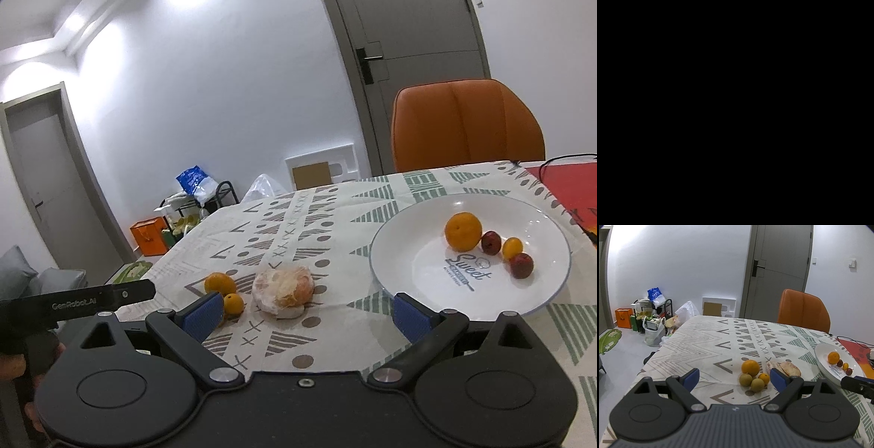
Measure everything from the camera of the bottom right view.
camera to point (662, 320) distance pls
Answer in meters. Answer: Looking through the camera, point (662, 320) is about 1.446 m away.
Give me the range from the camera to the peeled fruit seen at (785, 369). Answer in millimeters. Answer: The peeled fruit seen at (785, 369) appears at a camera distance of 276 mm.
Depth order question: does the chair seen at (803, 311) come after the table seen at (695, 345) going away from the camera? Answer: yes
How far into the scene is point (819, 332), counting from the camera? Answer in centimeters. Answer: In camera coordinates, point (819, 332) has a depth of 56.2 cm.
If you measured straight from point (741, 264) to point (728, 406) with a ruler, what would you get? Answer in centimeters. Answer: The distance from point (741, 264) to point (728, 406) is 172.2 cm.
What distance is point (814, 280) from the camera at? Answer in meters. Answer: From where the picture was taken, point (814, 280) is about 1.331 m away.
